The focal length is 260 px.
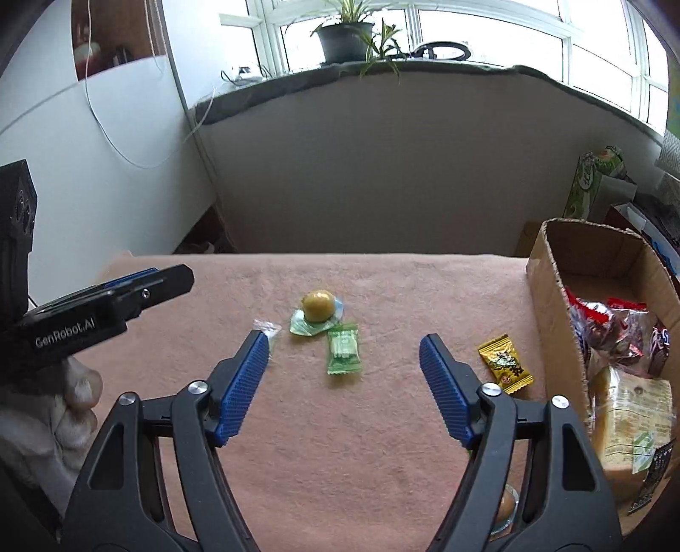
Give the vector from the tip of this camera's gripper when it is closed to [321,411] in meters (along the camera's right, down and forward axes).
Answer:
(-0.015, 0.064, 0.034)

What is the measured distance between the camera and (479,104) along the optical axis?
449mm

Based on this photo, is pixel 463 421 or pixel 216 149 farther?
pixel 216 149

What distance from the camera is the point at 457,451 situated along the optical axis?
126 millimetres

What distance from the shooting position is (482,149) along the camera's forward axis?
524 millimetres

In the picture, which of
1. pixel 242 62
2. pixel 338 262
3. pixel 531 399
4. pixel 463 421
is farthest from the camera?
pixel 242 62

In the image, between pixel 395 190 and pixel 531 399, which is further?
pixel 395 190

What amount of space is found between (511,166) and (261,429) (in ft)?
2.385

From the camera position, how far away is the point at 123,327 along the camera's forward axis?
3.23 inches

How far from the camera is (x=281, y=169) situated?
65.4 centimetres

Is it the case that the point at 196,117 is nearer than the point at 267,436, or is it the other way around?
the point at 267,436

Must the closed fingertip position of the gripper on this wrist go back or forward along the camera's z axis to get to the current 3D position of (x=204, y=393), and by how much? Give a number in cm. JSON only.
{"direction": "back", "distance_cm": 6.2}

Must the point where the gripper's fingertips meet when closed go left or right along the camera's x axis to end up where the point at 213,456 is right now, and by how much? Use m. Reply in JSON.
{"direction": "left", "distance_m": 0.033}

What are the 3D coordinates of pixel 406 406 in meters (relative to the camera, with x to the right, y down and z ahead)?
(0.044, 0.094, 0.157)

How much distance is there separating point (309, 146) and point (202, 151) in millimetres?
331

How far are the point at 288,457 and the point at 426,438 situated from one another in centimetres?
9.2

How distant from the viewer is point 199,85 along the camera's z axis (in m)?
0.558

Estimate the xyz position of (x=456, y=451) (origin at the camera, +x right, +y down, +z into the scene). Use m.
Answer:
(0.074, 0.118, 0.126)

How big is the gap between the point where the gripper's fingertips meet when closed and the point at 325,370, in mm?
71

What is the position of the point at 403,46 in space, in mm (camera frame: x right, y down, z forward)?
(293, -1040, 877)

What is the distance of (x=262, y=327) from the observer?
0.220 meters

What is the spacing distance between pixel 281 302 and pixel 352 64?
0.524m

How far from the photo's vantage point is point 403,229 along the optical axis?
730mm

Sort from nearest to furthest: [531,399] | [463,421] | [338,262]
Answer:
[463,421] → [531,399] → [338,262]

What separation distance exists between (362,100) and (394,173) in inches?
7.96

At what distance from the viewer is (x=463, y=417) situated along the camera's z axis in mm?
64

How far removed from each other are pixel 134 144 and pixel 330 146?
487 millimetres
